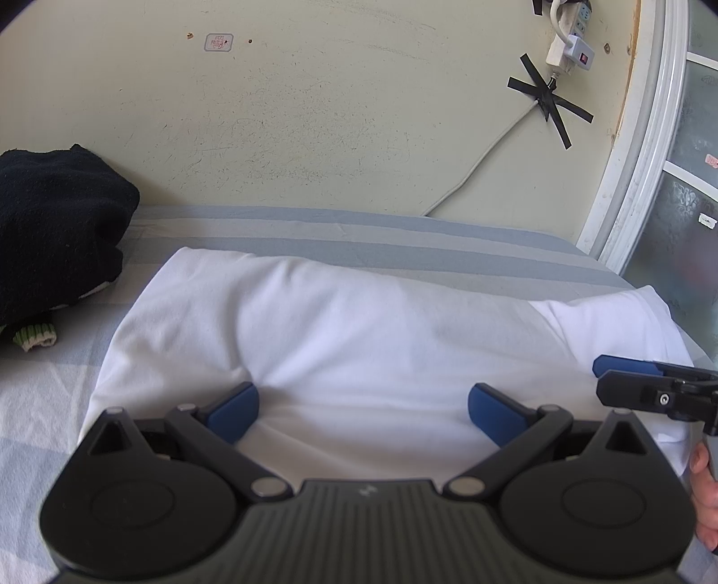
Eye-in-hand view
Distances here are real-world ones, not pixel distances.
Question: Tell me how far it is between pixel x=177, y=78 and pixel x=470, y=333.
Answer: 417 millimeters.

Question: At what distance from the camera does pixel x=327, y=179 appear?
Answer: 414 millimeters.

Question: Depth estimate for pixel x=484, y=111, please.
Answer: 408 millimeters.

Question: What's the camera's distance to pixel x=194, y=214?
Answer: 339 millimeters.

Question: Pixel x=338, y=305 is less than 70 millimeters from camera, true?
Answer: No.

